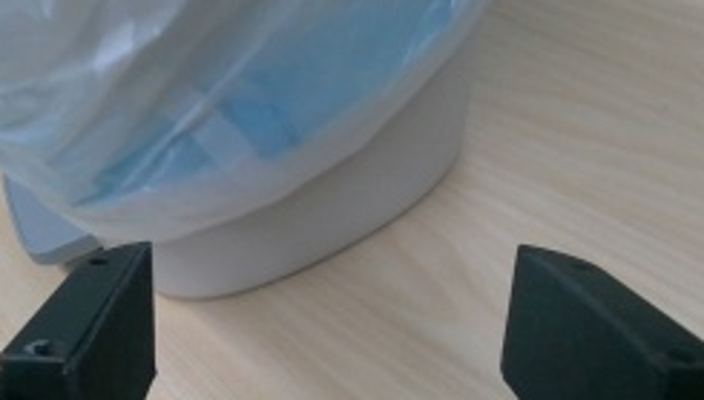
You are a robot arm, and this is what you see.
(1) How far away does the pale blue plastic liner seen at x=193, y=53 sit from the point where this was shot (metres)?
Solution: 0.148 m
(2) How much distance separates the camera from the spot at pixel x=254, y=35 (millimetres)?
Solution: 156 mm
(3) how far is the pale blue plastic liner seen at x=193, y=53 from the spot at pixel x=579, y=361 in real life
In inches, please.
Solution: 4.3 in
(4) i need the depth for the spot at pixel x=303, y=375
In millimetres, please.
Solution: 244 mm
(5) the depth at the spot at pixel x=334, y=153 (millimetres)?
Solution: 194 mm
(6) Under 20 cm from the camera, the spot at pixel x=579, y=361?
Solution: Yes
